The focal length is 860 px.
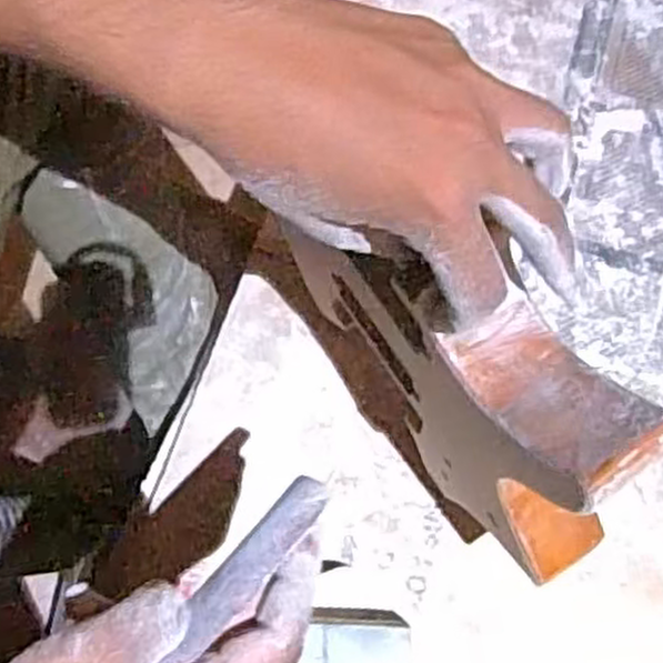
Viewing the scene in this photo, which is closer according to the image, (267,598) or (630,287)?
(267,598)

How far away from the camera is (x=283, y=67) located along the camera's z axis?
26.2 cm

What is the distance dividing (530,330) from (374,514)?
0.817ft

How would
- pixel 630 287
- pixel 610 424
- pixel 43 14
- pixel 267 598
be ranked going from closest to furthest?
pixel 43 14 → pixel 610 424 → pixel 267 598 → pixel 630 287

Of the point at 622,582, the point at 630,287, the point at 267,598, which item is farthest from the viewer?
the point at 630,287

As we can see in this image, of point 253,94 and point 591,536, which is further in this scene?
point 591,536

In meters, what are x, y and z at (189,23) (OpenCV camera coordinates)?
(-0.043, -0.094, 0.256)

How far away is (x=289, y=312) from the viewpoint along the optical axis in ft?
1.960

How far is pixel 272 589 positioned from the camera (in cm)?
33.3

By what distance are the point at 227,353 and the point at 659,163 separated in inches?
13.87

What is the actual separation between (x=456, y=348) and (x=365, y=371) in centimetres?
25.5

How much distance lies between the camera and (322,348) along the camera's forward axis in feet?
1.938

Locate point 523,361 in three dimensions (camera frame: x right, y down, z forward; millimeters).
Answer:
(76, 12, 338)

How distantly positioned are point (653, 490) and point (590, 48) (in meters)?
0.346

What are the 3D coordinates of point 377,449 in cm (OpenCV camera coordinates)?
(3.0, 7.6, 56.8)

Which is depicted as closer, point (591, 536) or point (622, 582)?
point (591, 536)

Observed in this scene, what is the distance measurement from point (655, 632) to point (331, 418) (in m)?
0.240

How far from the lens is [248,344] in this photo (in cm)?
58.7

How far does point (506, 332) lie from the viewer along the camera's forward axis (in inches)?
13.48

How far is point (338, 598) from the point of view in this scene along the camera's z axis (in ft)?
1.760

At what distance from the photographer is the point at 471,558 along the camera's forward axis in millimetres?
548

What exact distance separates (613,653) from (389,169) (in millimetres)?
393

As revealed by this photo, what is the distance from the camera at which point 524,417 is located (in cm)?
32.0
